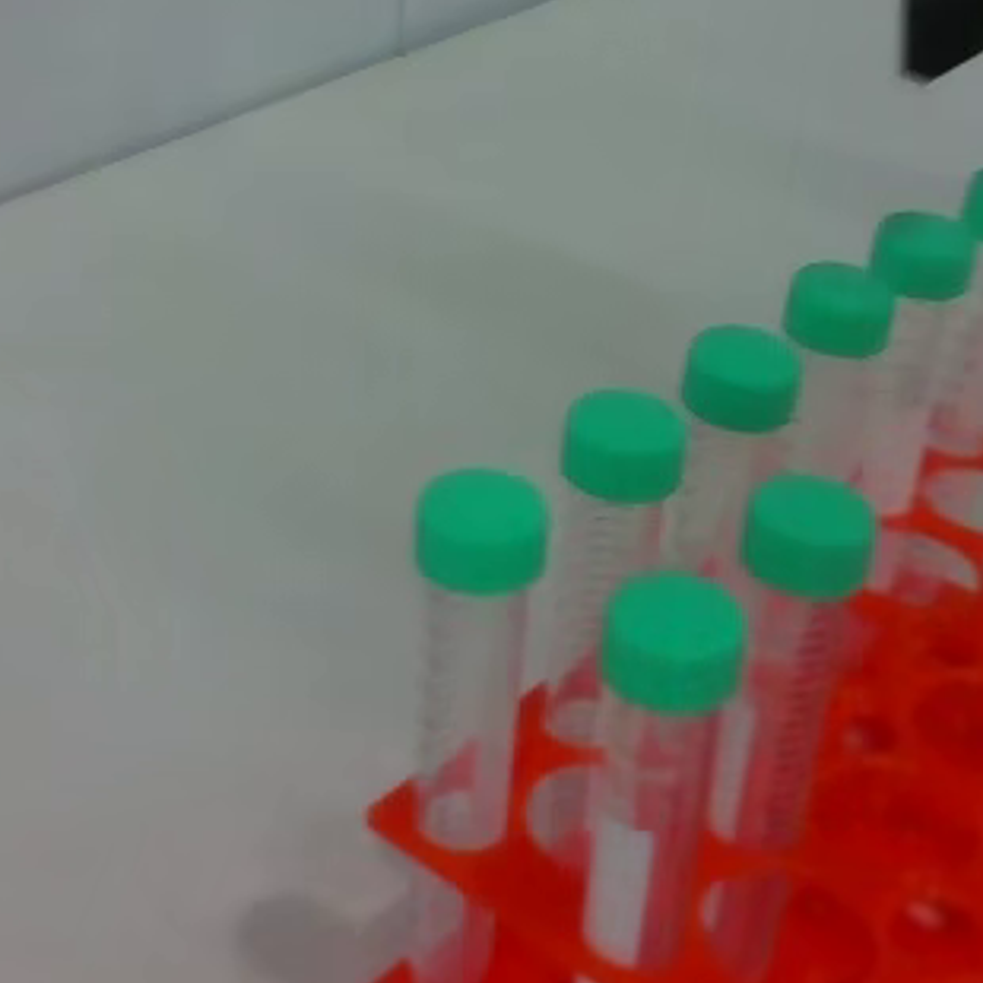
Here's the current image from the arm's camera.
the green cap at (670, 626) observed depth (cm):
28.1
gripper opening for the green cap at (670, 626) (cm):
2.0
